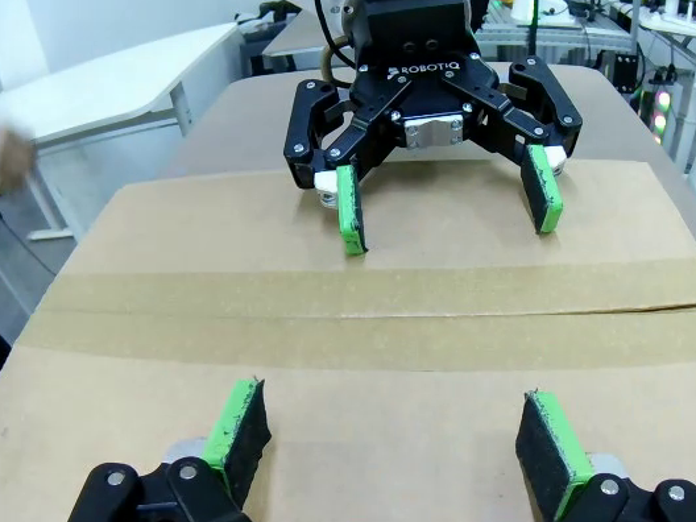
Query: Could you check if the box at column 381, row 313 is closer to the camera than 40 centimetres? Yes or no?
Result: yes
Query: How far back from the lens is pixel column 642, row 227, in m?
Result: 0.207
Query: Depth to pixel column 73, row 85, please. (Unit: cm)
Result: 105.7
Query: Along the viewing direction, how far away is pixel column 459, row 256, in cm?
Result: 21.0
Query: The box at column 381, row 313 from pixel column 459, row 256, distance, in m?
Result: 0.047
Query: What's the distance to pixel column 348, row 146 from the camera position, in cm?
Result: 22.3
